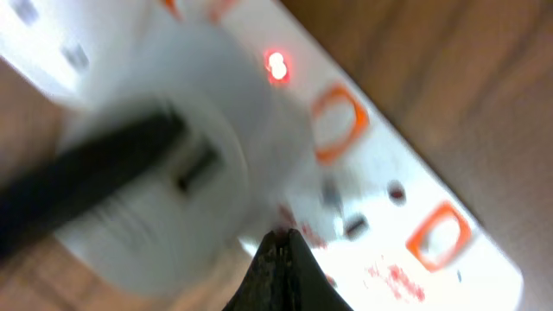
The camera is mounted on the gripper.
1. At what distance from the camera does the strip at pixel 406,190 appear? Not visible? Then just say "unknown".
About 8.8 cm from the camera.
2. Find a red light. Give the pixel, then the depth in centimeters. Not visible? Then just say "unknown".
276,66, 8.4 cm
